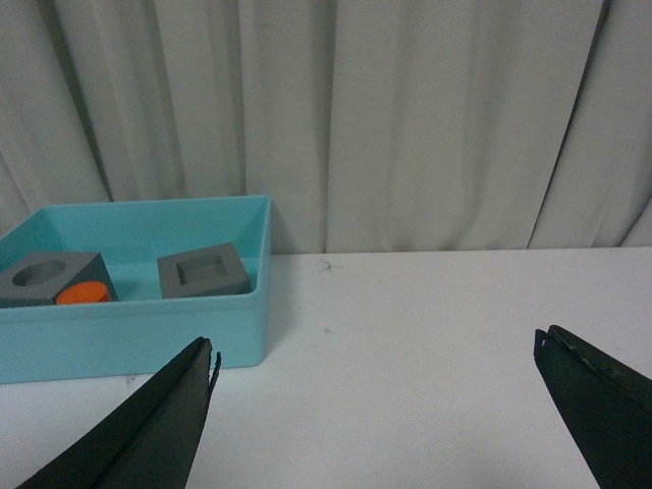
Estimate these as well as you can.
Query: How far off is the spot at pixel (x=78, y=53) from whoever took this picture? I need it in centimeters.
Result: 48.9 cm
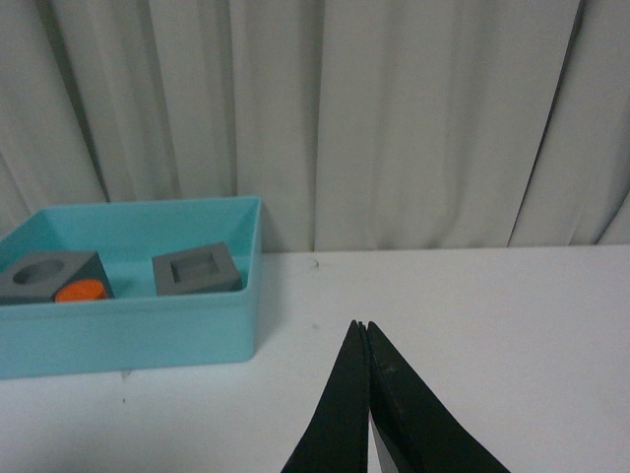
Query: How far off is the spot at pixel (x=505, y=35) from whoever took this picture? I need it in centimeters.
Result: 46.4 cm
